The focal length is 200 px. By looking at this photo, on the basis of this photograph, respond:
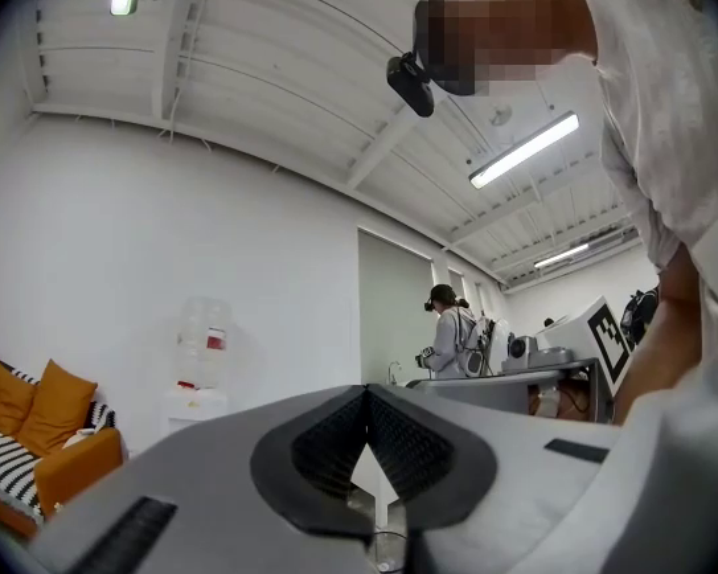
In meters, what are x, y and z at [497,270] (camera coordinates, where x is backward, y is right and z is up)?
(-3.750, 2.984, 0.347)

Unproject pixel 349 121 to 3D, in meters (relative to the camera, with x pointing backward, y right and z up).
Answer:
(-1.459, -0.089, 1.477)

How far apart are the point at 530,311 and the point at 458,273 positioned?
8.364 ft

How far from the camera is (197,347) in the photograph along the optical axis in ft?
2.64

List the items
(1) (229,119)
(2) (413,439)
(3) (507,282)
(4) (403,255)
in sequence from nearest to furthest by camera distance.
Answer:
1. (2) (413,439)
2. (1) (229,119)
3. (4) (403,255)
4. (3) (507,282)

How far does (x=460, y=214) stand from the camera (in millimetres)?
2588

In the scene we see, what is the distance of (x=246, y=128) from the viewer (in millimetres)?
1429

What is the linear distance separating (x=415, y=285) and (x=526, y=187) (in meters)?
2.00

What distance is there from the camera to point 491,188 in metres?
2.07

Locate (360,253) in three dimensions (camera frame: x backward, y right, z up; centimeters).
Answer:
(-214.3, 1.4, 36.8)

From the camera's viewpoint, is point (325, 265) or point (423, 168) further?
point (423, 168)

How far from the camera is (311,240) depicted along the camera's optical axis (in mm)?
1721

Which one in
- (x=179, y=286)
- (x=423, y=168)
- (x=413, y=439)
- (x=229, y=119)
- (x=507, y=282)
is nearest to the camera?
(x=413, y=439)

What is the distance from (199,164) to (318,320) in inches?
66.95

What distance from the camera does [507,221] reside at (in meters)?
2.61

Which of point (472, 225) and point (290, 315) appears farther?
point (472, 225)

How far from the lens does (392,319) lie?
209.9cm

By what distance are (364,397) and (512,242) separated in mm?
4271

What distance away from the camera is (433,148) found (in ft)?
5.52

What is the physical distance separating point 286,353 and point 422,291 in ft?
6.31

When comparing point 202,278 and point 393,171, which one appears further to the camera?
point 393,171

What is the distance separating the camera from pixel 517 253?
11.119ft

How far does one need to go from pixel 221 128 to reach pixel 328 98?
995 millimetres
